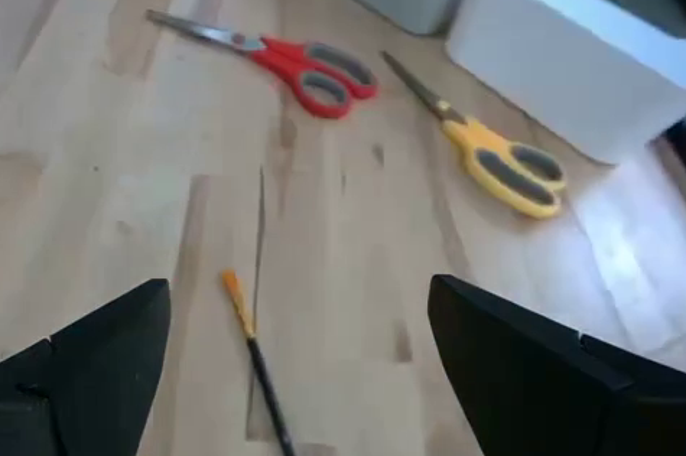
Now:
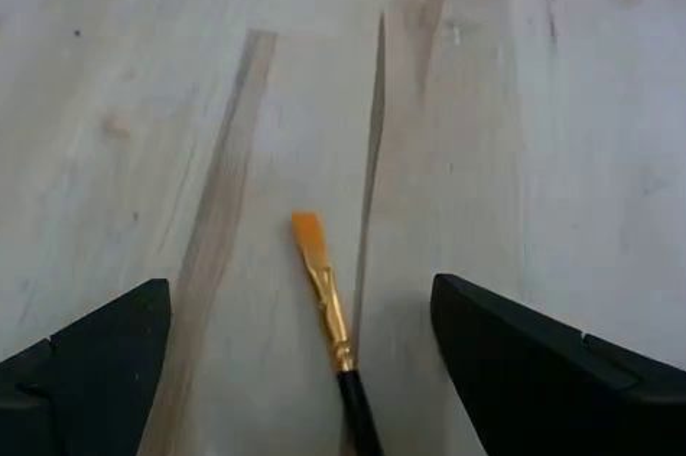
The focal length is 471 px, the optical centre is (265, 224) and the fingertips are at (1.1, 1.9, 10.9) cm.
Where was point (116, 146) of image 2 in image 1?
[124, 238]
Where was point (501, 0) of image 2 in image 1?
[320, 161]
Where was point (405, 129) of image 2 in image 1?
[274, 229]
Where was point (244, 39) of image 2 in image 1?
[191, 180]
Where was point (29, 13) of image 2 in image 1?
[64, 153]
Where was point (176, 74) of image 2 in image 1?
[156, 197]
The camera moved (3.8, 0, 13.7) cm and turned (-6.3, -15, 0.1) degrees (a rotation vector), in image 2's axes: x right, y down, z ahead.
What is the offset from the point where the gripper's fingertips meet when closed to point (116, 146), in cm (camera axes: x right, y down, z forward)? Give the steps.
Match in image 1: (124, 238)
Lens distortion: small
Corrected for the turn = (124, 238) rotated by (6.3, 15, -0.1) degrees = (251, 186)
Shift in x = 251 - 116 = 135 px
Pixels from centre = 251 - 265 = -14 px
Depth = (focal length * move right - pixels from centre * move ahead) / shift = (471 * 3.8 - (-14) * 13.7) / 135 = (1789.8 - (-191.8)) / 135 = 1981.6 / 135 = 14.7 cm
Right of the camera = (x - centre x) * depth / focal length = (116 - 265) * 14.7 / 471 = -4.7 cm
Down from the camera = (y - centre y) * depth / focal length = (146 - 224) * 14.7 / 471 = -2.4 cm
Offset = (right, down, depth) - fingertips = (-4.7, -2.4, 14.7) - (1.1, 1.9, 10.9) = (-5.8, -4.3, 3.8) cm
Between the fingers? no
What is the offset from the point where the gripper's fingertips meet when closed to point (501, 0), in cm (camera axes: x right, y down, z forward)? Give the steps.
Match in image 1: (320, 161)
Lens distortion: small
Corrected for the turn = (320, 161) rotated by (6.3, 15, -0.1) degrees = (455, 100)
Shift in y = 100 - 0 = 100 px
Pixels from centre = 100 - 224 = -124 px
Depth = (focal length * move down - pixels from centre * move ahead) / shift = (471 * 0 - (-124) * 13.7) / 100 = (0 - (-1698.8)) / 100 = 1698.8 / 100 = 17.0 cm
Right of the camera ≈ 8.7 cm
Down from the camera ≈ -8.2 cm
Offset = (right, down, depth) - fingertips = (8.7, -8.2, 17.0) - (1.1, 1.9, 10.9) = (7.6, -10.1, 6.1) cm
Between the fingers? no
